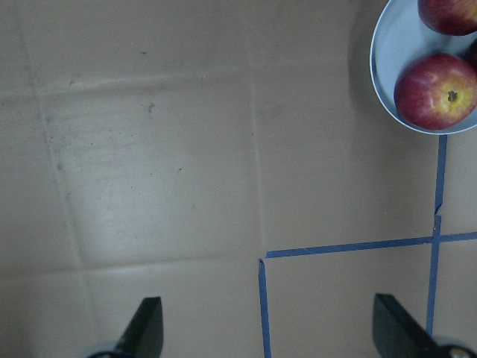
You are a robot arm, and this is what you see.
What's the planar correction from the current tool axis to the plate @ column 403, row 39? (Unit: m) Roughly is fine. right 0.17 m and up 0.20 m
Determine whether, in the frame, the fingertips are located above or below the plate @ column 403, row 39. below
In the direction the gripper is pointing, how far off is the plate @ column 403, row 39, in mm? roughly 248 mm
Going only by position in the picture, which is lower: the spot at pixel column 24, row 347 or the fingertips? the spot at pixel column 24, row 347
